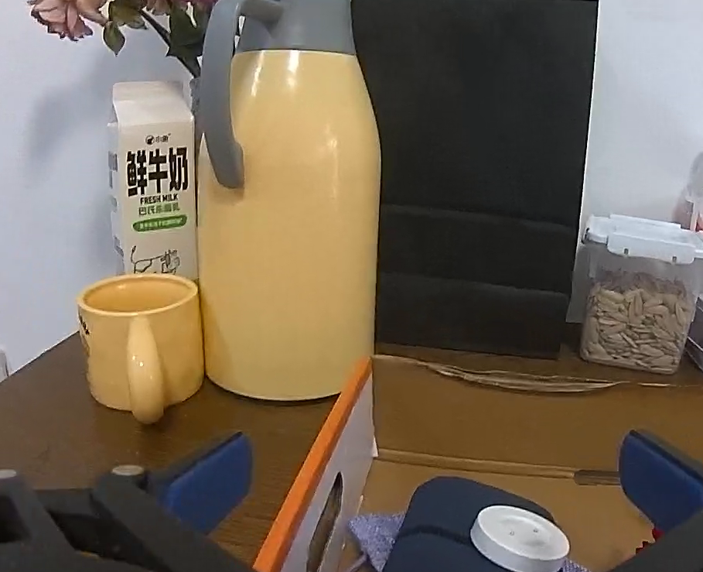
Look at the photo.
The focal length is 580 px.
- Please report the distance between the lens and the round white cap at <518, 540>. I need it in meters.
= 0.205
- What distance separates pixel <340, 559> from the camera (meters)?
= 0.259
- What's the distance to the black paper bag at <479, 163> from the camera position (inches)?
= 19.2
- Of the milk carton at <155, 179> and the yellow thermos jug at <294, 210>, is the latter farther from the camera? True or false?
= False
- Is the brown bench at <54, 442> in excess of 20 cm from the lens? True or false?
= True
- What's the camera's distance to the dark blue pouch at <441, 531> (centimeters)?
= 21.6
